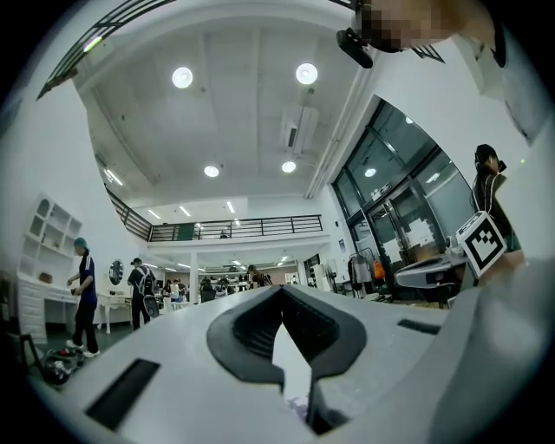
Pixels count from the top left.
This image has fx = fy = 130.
The range from the camera to the point at (212,109) is 2.7 m.
From the lens, the point at (346,184) is about 4.6 m away.
The point at (166,158) has a depth from the camera of 3.5 m.
